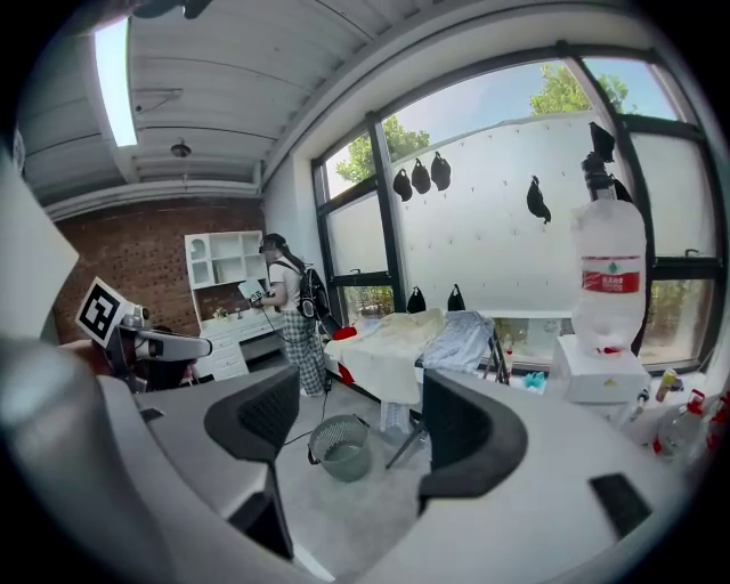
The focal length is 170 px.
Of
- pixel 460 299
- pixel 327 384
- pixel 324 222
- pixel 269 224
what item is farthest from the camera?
pixel 269 224

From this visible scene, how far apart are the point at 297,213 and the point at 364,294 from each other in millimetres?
1137

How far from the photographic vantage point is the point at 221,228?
198.7 cm

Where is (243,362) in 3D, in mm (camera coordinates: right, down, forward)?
(-1342, 850, 1672)

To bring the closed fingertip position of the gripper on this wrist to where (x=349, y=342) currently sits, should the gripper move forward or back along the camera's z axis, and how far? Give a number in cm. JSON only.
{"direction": "forward", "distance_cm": 72.7}

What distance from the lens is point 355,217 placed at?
160.4cm

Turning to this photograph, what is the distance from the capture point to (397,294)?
1.36 m

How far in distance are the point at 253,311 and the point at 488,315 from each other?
8.717 feet

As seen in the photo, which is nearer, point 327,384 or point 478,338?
point 478,338

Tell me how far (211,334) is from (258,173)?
2.17m

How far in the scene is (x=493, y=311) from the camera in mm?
973

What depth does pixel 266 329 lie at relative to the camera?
189.9cm

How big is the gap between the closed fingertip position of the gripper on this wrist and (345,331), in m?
0.94

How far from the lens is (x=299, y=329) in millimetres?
1443

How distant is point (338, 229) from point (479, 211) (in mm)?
1344

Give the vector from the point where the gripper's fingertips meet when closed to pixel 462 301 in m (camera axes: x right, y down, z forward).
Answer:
(0.716, 0.041, 0.989)

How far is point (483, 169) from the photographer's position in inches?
32.62

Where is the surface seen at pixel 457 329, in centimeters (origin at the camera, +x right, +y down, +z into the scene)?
(43.0, 18.1, 69.3)

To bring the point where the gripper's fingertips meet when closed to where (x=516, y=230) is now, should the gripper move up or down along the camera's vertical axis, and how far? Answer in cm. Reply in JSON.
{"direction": "up", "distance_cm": 39.4}

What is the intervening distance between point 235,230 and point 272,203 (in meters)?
0.67

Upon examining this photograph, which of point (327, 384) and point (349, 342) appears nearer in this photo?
point (349, 342)

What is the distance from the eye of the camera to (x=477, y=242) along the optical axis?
972 mm

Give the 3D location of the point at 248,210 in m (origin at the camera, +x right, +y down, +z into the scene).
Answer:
(-1.723, -1.194, 2.243)

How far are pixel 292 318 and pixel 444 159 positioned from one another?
5.595 feet

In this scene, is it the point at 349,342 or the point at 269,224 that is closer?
the point at 349,342

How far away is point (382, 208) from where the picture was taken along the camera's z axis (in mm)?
1302

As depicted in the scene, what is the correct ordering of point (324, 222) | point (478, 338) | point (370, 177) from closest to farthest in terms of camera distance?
point (478, 338), point (370, 177), point (324, 222)
